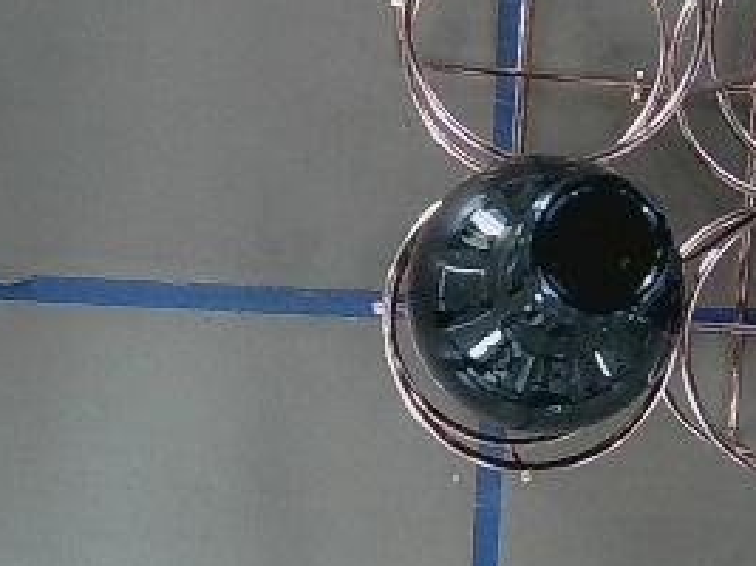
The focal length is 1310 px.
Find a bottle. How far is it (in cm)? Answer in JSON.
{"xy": [545, 264], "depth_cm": 23.5}
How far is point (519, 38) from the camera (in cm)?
48.0
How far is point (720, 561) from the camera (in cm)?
50.0
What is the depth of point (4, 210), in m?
0.481
